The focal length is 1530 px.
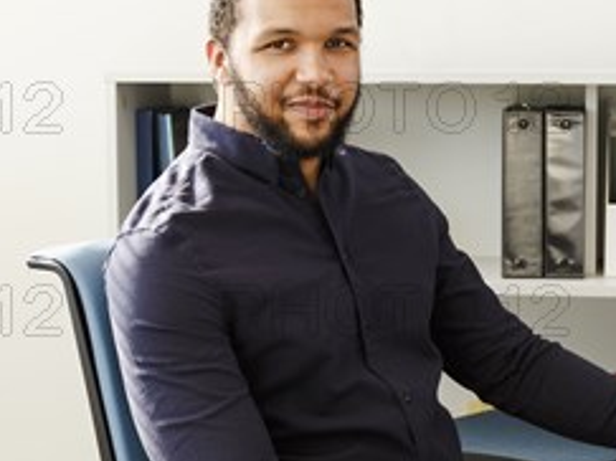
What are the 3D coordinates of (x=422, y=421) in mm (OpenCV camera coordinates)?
(147, 246, 1980)

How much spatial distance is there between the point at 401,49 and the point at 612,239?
616mm

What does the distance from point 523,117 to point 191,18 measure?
2.67 feet

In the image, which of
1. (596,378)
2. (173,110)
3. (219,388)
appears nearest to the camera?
(219,388)

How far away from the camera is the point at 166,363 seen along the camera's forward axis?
1.78 m

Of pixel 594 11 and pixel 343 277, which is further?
pixel 594 11

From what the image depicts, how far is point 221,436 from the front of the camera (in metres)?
1.75

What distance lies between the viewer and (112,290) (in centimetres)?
187

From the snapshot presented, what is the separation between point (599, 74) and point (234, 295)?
114cm

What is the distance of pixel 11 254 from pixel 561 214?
1.27 metres

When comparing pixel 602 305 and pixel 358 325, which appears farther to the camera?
pixel 602 305

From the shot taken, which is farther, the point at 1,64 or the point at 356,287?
the point at 1,64

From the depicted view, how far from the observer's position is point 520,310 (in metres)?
3.14

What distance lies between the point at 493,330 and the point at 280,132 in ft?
1.53

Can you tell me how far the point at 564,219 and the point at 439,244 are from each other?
2.14 ft

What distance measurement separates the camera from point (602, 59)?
9.94 ft

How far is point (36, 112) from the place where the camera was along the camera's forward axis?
3.35m

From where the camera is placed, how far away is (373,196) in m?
2.11

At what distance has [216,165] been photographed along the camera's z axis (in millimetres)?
1952

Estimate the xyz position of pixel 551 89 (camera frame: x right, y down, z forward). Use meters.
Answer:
(0.47, -0.28, 2.97)

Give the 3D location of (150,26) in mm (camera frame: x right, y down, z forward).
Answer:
(-328, -428, 3257)

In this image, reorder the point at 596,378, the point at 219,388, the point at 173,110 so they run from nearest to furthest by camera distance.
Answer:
the point at 219,388
the point at 596,378
the point at 173,110

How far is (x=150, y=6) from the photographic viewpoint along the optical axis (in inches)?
128
